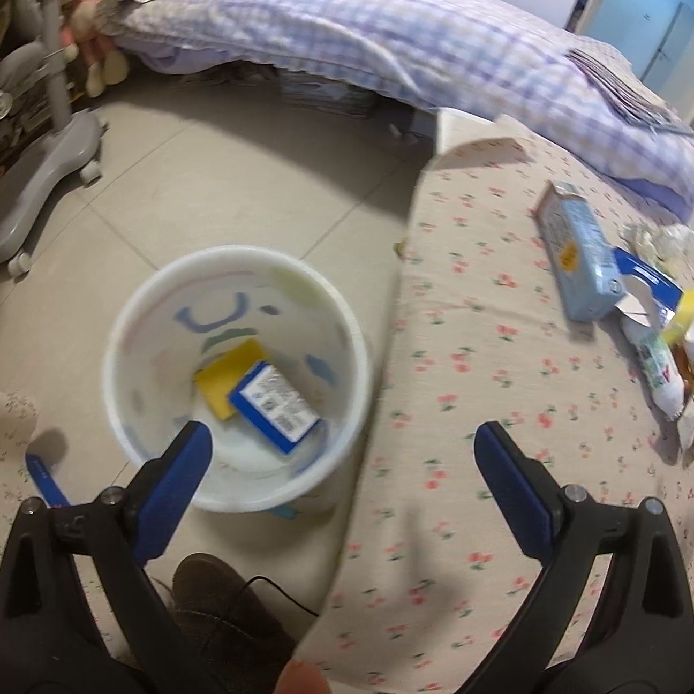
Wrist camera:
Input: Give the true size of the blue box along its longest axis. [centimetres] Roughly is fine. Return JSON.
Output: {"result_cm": 9}
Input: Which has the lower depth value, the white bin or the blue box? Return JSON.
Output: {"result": "white bin"}
